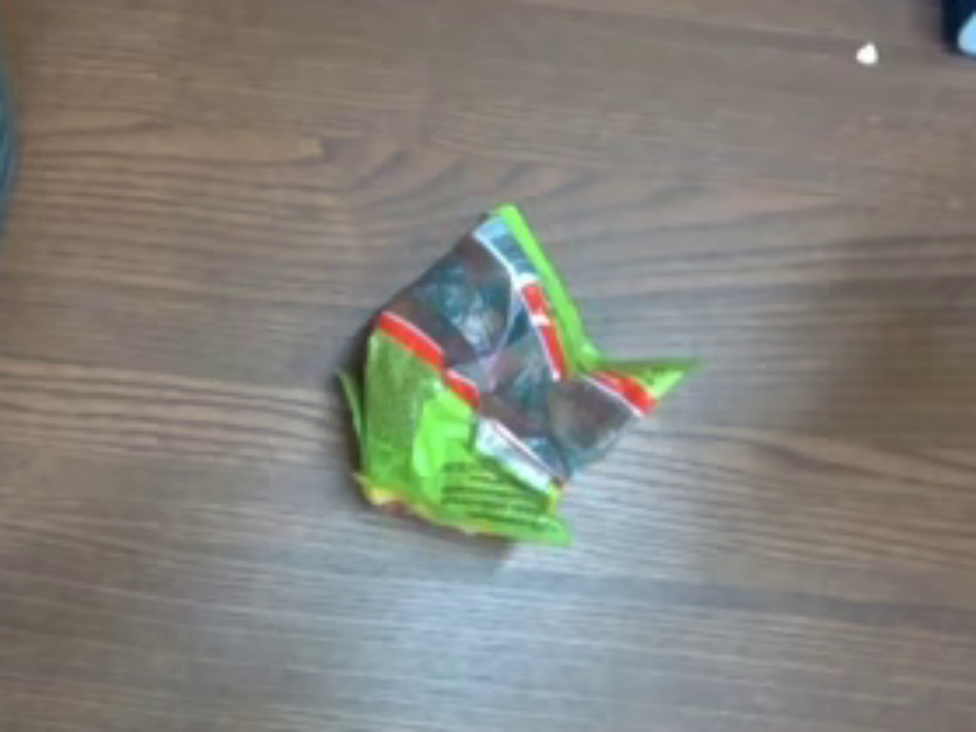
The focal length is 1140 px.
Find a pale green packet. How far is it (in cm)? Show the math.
Location: (494, 401)
Opposite edges: (390, 306), (572, 470)
Apparent span = √((572 - 390)² + (470 - 306)²) = 245 px
Actual span ≈ 10.6 cm
Depth = focal length × actual span / apparent span = 1140 × 10.6 / 245 = 49.3 cm
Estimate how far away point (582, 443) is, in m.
0.489
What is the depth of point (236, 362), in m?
0.521
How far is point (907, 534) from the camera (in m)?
0.524
